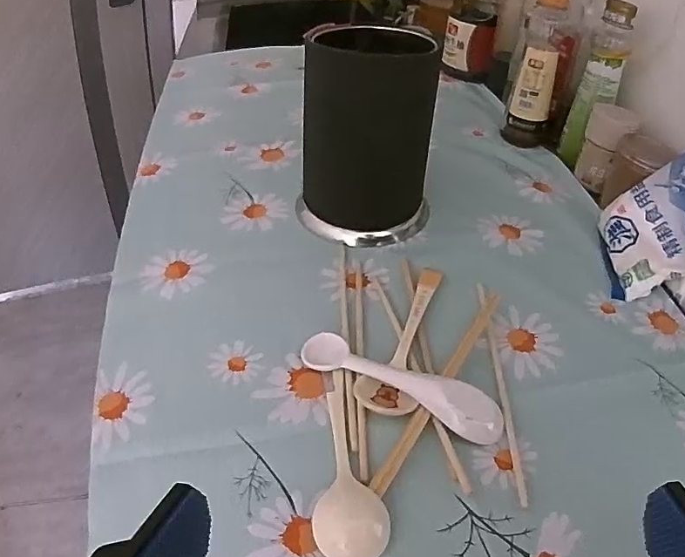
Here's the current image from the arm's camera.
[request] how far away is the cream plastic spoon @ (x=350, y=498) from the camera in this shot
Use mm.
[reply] 274 millimetres
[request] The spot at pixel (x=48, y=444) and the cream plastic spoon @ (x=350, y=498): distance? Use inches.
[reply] 52.6 inches
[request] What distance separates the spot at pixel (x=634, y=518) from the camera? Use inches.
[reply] 10.4 inches
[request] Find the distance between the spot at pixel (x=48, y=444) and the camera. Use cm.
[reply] 127.5 centimetres
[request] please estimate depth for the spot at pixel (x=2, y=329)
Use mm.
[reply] 1583 millimetres
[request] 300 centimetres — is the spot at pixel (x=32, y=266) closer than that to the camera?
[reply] Yep
